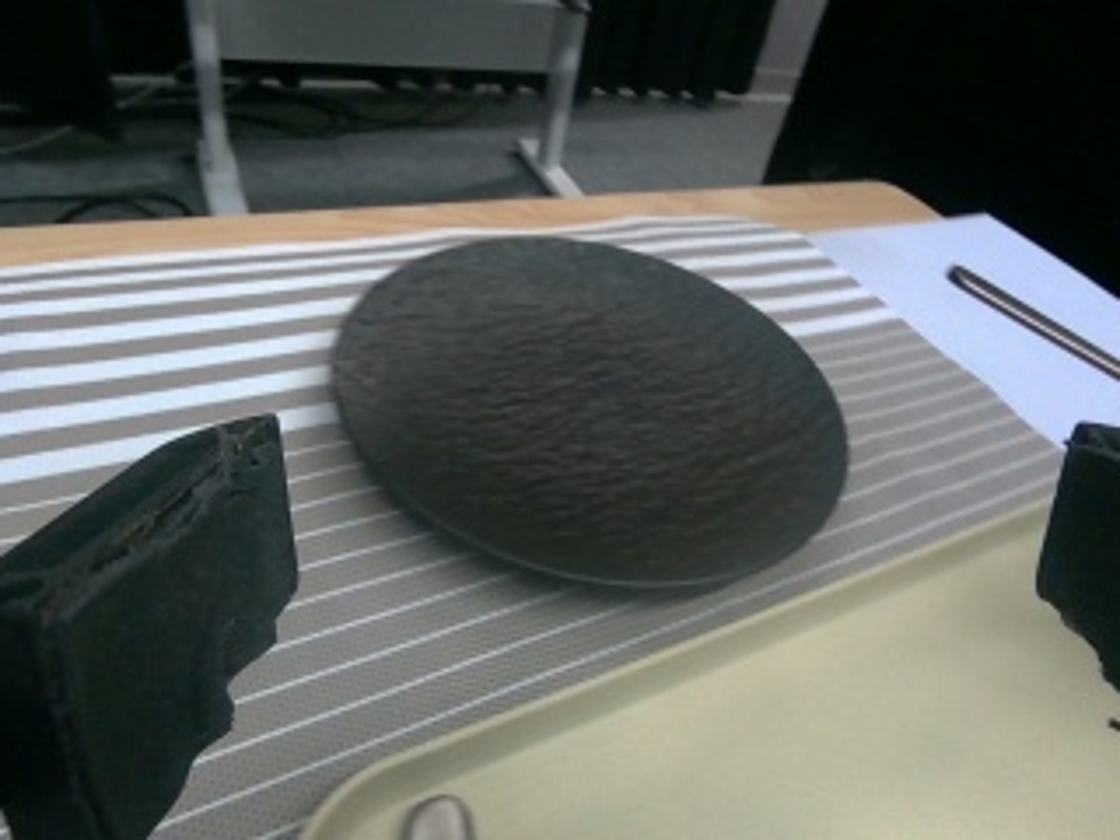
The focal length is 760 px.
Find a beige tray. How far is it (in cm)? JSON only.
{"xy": [834, 719], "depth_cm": 23.9}
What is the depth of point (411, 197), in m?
1.69
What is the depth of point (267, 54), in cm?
148.2
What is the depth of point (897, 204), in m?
0.62
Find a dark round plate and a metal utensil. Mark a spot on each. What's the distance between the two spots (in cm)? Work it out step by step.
Dark round plate: at (589, 400), depth ≈ 31.8 cm
Metal utensil: at (1083, 351), depth ≈ 46.4 cm
Gap in the image plane ≈ 30.4 cm
Depth gap = 46.4 - 31.8 = 14.6 cm
Total distance = sqrt(gap in the image plane^2 + depth gap^2) = sqrt(30.4^2 + 14.6^2) = 33.7 cm
